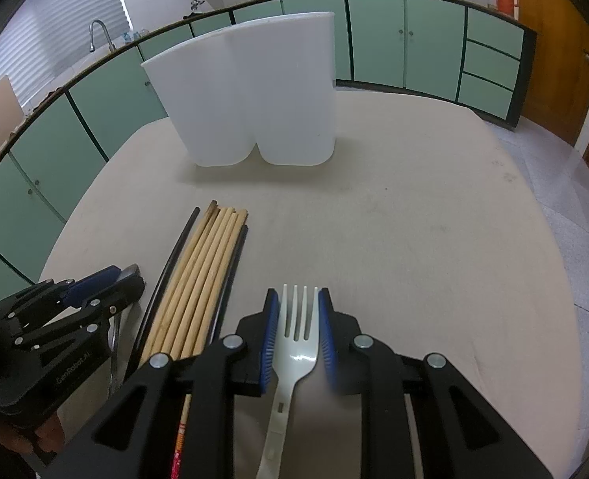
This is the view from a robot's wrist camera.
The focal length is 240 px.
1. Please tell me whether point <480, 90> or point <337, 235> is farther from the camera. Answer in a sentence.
The more distant is point <480, 90>.
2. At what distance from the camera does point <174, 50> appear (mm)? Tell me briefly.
115 mm.
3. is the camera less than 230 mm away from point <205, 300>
yes
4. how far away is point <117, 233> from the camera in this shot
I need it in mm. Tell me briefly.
Looks like 197 mm.
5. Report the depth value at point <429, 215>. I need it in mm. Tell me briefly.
About 152 mm from the camera.
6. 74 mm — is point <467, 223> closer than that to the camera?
no
